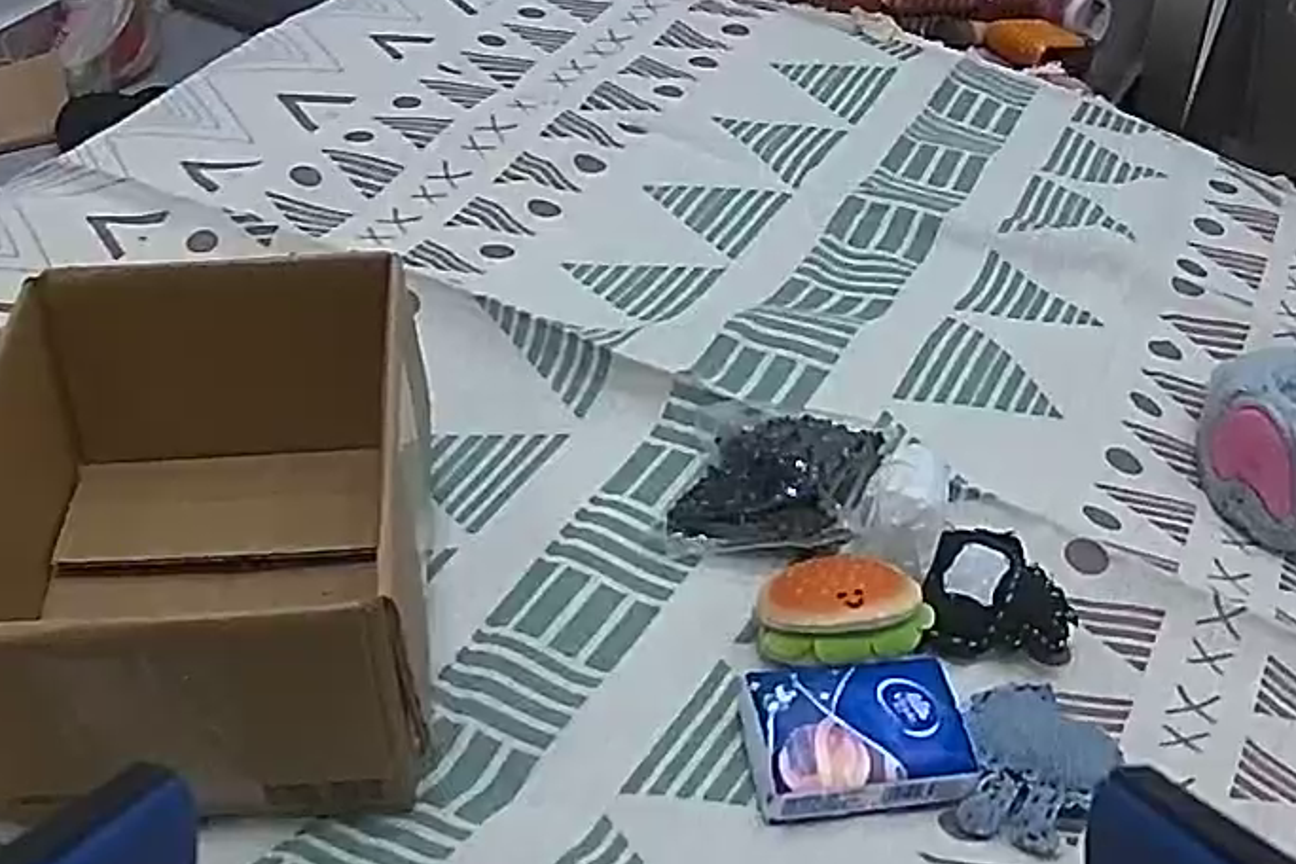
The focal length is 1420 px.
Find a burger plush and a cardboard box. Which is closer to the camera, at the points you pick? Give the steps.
Burger plush: at (827, 612), depth ≈ 47.8 cm
Cardboard box: at (173, 525), depth ≈ 54.0 cm
Depths: 47.8 < 54.0
Closer: burger plush
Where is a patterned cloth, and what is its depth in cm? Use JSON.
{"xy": [658, 201], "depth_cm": 74.0}
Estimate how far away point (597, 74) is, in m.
0.83
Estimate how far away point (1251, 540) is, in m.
0.58
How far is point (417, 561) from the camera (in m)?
0.47
